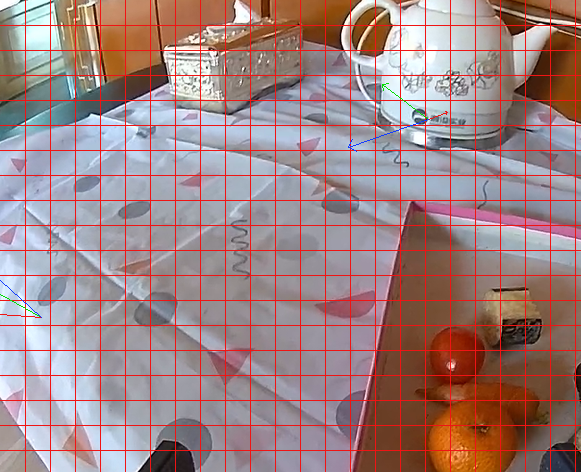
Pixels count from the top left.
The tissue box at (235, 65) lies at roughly 21.4 inches from the camera.
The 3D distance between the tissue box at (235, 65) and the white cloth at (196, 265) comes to 13.1 inches.
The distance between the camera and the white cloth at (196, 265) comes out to 12.4 inches.
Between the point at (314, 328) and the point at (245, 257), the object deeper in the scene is the point at (245, 257).
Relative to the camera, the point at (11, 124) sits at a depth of 110.4 inches.
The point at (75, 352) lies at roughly 10.1 inches from the camera.
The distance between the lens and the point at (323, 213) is 14.0 inches.
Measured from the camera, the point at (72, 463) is 8.5 inches away.
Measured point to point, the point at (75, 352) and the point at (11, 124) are 133.0 inches apart.
